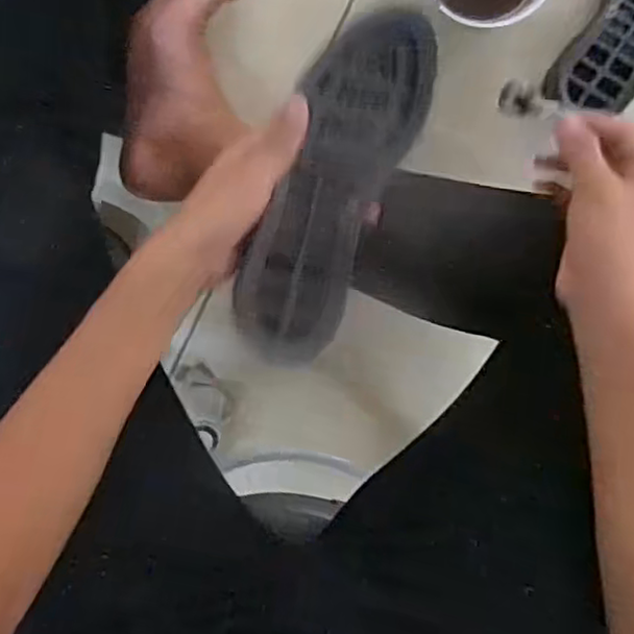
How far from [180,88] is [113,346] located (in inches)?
12.78

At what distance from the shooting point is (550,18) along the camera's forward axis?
67.2 cm

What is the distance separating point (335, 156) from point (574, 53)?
32.5cm

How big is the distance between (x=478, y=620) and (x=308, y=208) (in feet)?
1.025

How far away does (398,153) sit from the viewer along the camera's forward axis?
1.526ft

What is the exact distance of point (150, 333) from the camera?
397 mm

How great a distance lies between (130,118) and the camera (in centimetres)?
61.6

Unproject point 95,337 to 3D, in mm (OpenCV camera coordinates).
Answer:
(-129, 12, 375)

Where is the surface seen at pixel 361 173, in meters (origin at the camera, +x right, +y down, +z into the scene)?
(0.027, -0.098, 0.459)

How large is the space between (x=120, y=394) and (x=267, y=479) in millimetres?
360

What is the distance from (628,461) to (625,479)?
0.033 ft

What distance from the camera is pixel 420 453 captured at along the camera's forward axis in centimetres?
54.6

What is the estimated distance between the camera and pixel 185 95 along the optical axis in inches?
23.88

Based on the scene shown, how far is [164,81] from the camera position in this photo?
0.597 meters

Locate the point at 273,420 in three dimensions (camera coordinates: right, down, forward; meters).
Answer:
(-0.052, 0.108, 0.741)

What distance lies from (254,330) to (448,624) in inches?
9.89

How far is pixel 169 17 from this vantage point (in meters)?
0.577

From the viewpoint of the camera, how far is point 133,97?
611 mm
